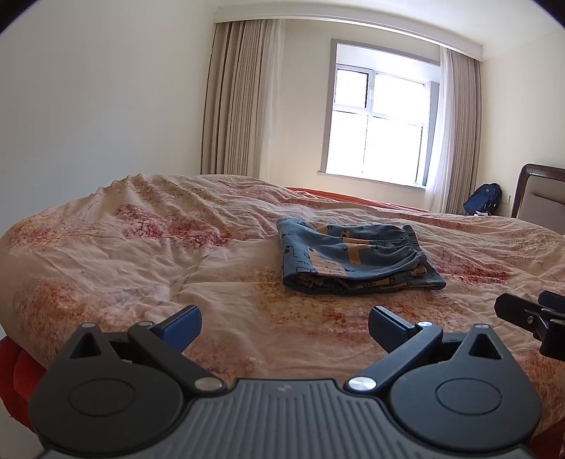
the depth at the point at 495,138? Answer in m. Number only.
1.9
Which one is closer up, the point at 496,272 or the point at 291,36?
point at 496,272
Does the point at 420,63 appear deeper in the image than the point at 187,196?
yes
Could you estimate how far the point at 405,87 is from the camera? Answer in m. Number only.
2.9
